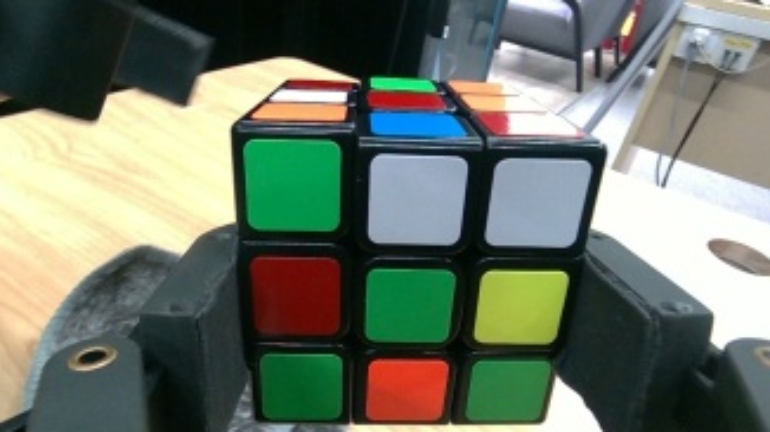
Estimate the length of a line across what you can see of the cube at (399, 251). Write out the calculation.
Actual span ≈ 5.6 cm
Edge pixels: (237, 251), (584, 251)
Span in pixels = 584 − 237 = 347 px
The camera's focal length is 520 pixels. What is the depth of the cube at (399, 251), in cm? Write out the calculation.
Depth = focal length × actual span ÷ span in pixels = 520 × 5.6 ÷ 347 = 8.4 cm
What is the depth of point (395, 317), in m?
0.086
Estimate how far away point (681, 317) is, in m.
0.067
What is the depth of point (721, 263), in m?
0.384
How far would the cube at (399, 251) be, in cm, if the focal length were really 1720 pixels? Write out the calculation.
Depth = focal length × actual span ÷ span in pixels = 1720 × 5.6 ÷ 347 = 27.8 cm
